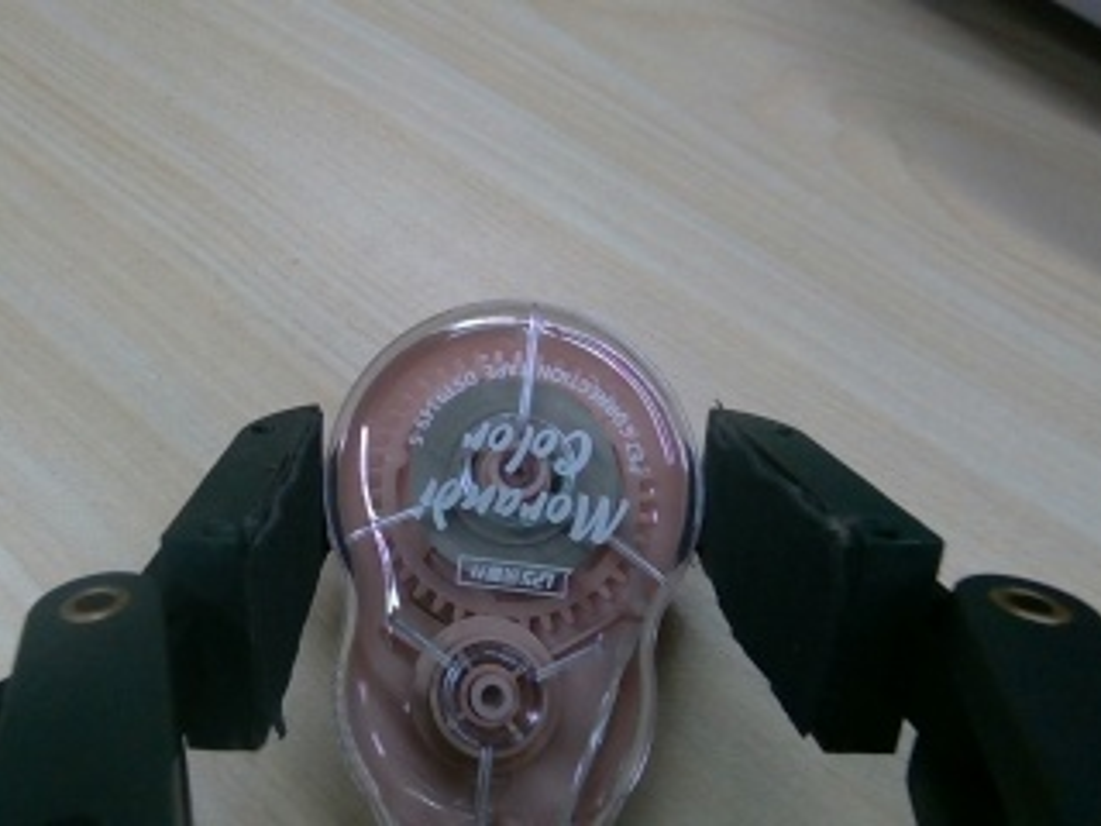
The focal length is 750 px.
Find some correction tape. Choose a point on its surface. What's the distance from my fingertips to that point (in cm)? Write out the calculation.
Where the fingertips would meet: at (508, 456), depth ≈ 11.2 cm
Correction tape: at (514, 473), depth ≈ 8.2 cm
Forward = object depth - fingertip depth = 8.2 - 11.2 = -3.0 cm
Right of the fingertips ≈ -0.2 cm
Down from the fingertips ≈ 0.0 cm
Total distance = sqrt(forward^2 + right^2 + down^2) = sqrt((-3.0)^2 + (-0.2)^2 + 0.0^2) = 3.0 cm
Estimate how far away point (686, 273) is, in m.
0.14
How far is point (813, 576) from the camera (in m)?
0.07
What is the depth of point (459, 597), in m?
0.08
